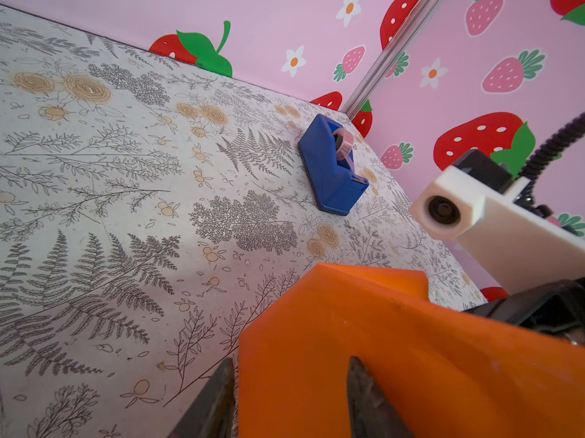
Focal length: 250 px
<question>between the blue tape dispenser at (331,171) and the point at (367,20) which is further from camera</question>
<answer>The point at (367,20)</answer>
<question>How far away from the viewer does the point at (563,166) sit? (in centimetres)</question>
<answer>48.7 centimetres</answer>
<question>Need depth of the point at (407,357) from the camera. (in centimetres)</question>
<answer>7.6 centimetres</answer>
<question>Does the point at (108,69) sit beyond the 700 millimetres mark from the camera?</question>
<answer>Nope</answer>
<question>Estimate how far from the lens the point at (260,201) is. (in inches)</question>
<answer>12.7 inches</answer>
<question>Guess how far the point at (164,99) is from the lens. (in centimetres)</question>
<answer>33.3 centimetres</answer>
